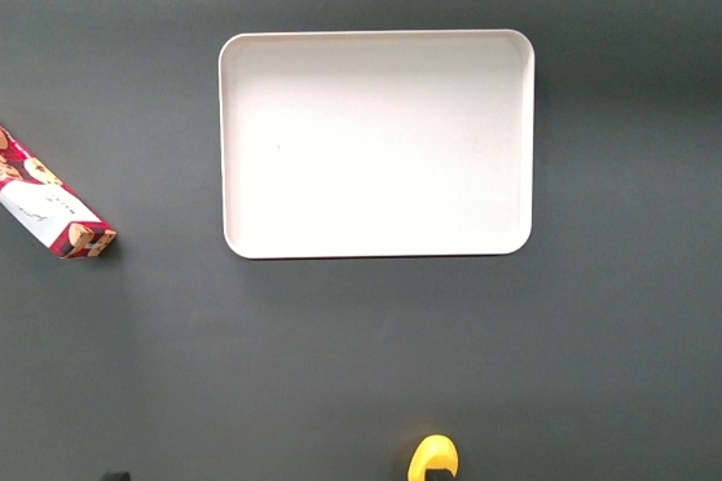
Guess the length of the tray @ <377, 242>. Answer in a sentence.
The real-world length of the tray @ <377, 242> comes to approximately 36.6 cm.
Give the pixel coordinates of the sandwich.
I can't see the sandwich here.
Locate the red cookie box and estimate the distance from the camera (centimetres).
<4, 170>, 52.7 cm
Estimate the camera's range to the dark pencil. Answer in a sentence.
I can't tell, because I don't see any dark pencil.
